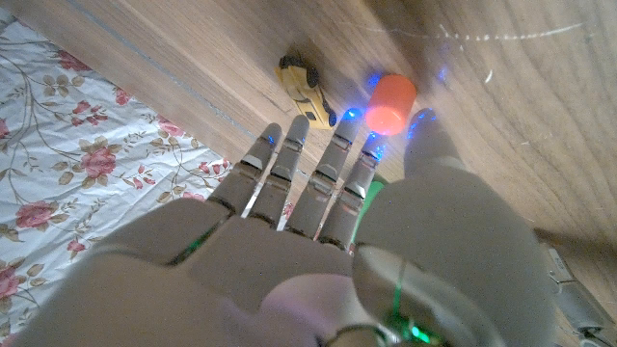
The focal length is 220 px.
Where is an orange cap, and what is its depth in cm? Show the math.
Position in the image: (392, 97)
Edge pixels: (371, 97), (410, 112)
Size in the image = sqrt((410 - 371)^2 + (112 - 97)^2) = 42 px
Physical size: about 2.4 cm
Distance = focal length * physical size / size in the image = 220 * 2.4 / 42 = 12.6 cm
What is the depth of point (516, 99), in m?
0.113
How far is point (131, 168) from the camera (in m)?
0.468
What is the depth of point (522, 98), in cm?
11.1
